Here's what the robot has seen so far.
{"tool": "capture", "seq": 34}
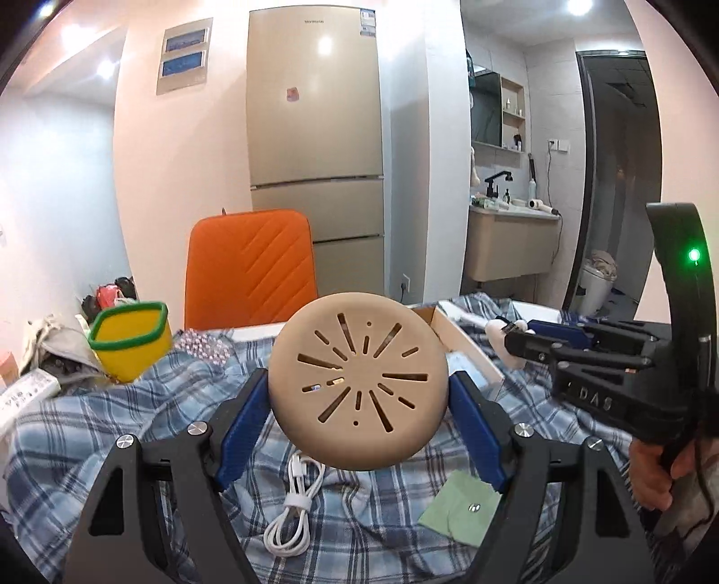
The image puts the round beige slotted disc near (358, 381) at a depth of four inches.
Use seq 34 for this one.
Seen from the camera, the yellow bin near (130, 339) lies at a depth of eleven inches.
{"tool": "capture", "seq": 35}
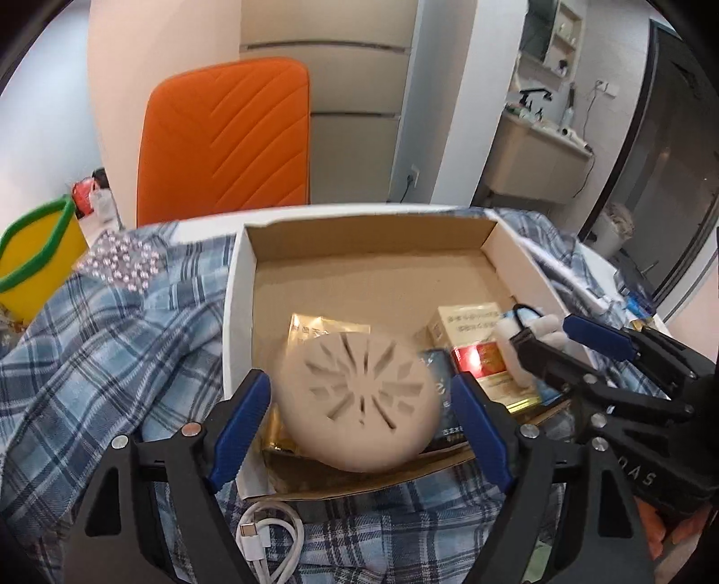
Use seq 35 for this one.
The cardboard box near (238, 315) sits six inches from the camera.
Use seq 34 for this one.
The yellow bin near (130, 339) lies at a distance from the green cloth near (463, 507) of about seventeen inches.
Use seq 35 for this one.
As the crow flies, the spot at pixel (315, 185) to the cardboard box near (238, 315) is thirty-four inches.
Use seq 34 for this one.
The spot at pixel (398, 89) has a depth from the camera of forty-six inches.
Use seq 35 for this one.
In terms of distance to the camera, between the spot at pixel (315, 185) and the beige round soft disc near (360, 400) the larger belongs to the spot at pixel (315, 185).
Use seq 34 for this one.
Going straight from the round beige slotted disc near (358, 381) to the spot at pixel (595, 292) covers ninety-eight inches.
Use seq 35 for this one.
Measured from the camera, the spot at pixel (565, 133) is forty-four inches away.
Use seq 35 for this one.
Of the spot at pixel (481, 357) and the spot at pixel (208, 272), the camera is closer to the spot at pixel (481, 357).
